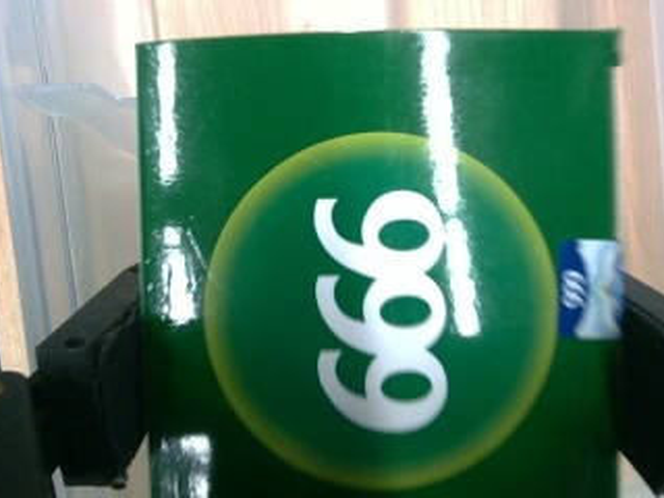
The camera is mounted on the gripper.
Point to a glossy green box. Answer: (380, 270)
